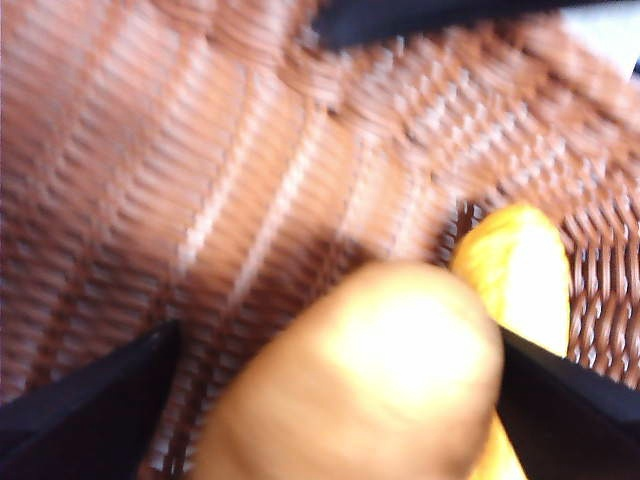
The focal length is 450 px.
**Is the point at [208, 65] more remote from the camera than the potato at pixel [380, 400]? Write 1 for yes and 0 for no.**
1

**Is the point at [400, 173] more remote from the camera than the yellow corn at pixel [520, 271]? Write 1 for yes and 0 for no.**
1

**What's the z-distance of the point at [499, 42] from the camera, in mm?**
The point at [499, 42] sits about 121 millimetres away.

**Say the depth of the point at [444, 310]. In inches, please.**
That's 3.7 inches.

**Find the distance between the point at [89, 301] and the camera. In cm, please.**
Somewhere near 12.6 centimetres.

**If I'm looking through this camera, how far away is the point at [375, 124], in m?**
Roughly 0.157 metres from the viewpoint.

